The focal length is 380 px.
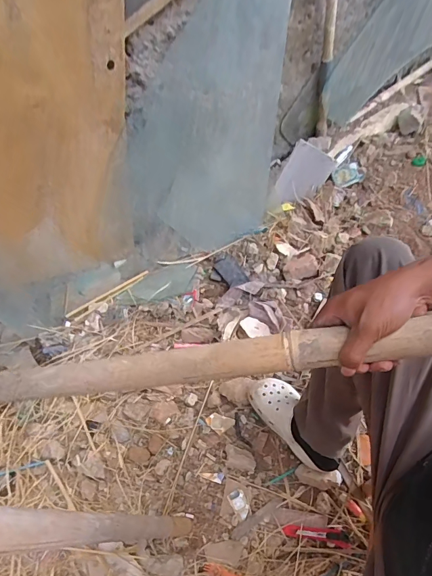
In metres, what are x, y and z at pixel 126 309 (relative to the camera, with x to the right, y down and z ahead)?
(-0.231, 0.091, 1.088)

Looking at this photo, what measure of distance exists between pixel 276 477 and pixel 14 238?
818 mm

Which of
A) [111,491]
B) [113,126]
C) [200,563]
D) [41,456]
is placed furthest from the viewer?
[113,126]

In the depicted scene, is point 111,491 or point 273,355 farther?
point 111,491

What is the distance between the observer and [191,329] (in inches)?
40.31

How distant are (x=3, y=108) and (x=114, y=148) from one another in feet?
0.781

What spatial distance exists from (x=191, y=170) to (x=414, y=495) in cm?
98.6

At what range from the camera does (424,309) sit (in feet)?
1.211

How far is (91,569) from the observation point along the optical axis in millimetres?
680

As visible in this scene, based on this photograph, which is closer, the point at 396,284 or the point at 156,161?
the point at 396,284

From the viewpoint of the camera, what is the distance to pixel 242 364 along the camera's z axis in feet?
1.303

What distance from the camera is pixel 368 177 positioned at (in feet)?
4.346

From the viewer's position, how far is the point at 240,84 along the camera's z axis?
1.135 metres

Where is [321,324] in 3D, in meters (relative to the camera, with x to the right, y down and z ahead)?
(0.113, 0.046, 0.401)

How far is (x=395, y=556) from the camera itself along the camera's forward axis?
1.128 ft

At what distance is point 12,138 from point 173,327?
48.5cm

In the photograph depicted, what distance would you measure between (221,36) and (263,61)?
13.5 cm

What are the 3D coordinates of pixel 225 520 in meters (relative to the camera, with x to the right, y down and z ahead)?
(0.020, 0.511, 0.722)

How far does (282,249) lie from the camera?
1.171 m

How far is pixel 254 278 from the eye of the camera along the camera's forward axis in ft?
3.800

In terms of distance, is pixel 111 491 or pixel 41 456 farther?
pixel 41 456

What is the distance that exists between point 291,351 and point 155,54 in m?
0.861

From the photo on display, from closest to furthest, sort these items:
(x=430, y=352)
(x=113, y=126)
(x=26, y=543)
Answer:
(x=26, y=543) → (x=430, y=352) → (x=113, y=126)
